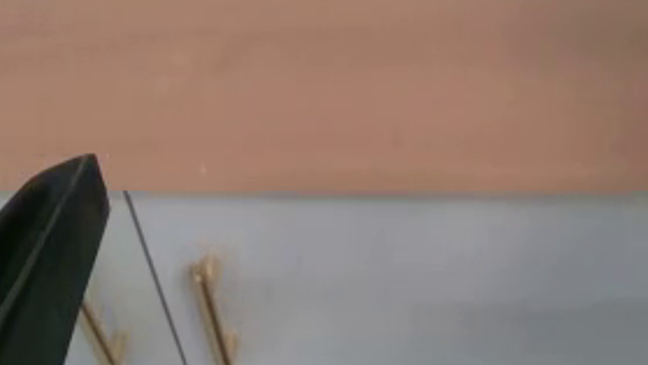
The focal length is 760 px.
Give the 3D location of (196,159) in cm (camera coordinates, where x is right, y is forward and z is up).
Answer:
(-6.6, 39.8, 1.2)

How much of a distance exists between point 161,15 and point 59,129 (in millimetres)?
113

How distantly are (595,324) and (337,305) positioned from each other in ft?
0.61

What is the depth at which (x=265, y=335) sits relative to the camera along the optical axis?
54.4cm

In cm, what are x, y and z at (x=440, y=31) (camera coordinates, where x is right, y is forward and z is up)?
(7.3, 47.3, 9.4)

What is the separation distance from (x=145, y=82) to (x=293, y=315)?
18.7 cm

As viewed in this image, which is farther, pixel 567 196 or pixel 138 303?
pixel 138 303

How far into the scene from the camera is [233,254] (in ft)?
1.50

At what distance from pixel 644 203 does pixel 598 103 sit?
6.4 cm

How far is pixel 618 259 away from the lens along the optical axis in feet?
1.50

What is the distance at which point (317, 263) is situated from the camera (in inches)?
18.34

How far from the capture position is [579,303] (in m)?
0.50

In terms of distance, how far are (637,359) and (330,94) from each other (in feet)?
1.08

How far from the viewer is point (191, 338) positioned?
0.55 meters

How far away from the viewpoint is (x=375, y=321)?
20.61 inches

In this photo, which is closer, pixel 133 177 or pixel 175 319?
pixel 133 177

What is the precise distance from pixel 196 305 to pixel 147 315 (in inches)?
1.61

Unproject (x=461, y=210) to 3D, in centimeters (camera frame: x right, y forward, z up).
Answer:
(7.6, 41.6, -1.5)

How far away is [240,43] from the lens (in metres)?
0.47

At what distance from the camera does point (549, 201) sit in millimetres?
392

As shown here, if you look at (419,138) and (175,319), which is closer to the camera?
(419,138)
